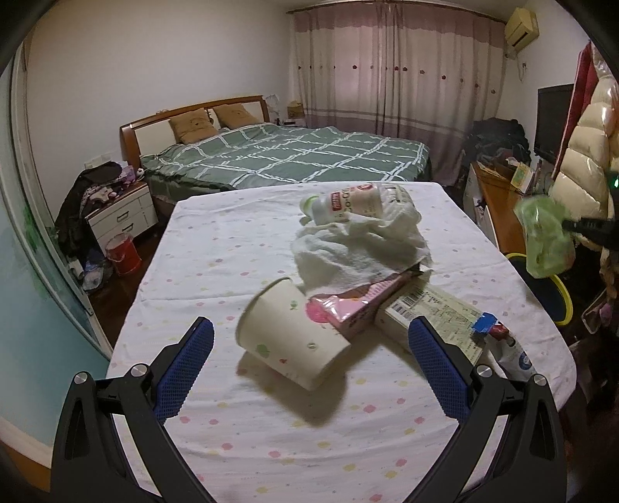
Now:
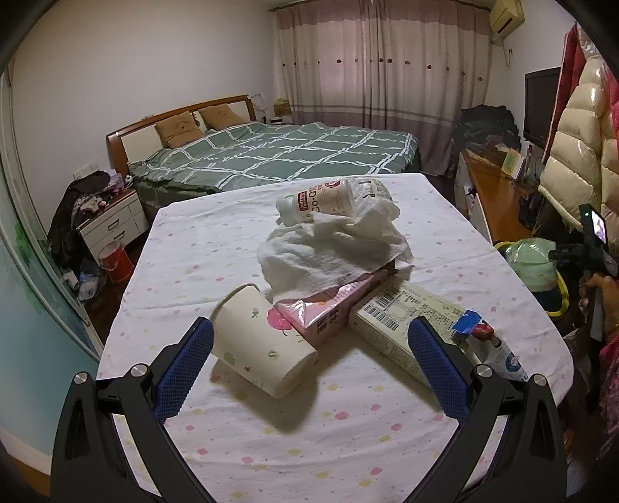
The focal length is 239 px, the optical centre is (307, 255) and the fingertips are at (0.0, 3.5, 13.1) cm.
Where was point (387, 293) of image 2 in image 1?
[412, 293]
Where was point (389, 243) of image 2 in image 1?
[415, 246]
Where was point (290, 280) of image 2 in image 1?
[323, 276]
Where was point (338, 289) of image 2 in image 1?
[370, 287]
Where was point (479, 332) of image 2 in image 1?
[496, 331]
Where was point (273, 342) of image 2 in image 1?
[312, 335]
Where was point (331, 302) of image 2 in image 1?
[363, 299]
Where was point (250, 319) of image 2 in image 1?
[289, 311]
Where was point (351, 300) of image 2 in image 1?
[380, 298]
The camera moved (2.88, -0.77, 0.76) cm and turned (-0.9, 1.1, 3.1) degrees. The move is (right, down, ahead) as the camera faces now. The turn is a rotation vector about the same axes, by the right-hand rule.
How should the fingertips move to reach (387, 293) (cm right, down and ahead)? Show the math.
Same point in image 1: (412, 293)
Lens distortion: too large to triangulate
Estimated depth ~ 23.5 cm
Right of the camera ~ 8.3 cm
Down from the camera ~ 4.0 cm
Offset = (right, down, depth) - fingertips = (8.3, 4.0, 23.5) - (0.0, 3.5, 13.1) = (8.3, 0.5, 10.4) cm
Between the fingers? no
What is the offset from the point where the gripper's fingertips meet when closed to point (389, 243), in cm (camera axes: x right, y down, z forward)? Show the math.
Same point in image 1: (415, 246)
Lens distortion: too large to triangulate
Estimated depth ~ 24.3 cm
Right of the camera ~ 8.7 cm
Down from the camera ~ -1.2 cm
Offset = (right, down, depth) - fingertips = (8.7, -1.2, 24.3) - (0.0, 3.5, 13.1) = (8.7, -4.7, 11.2) cm
Between the fingers? no
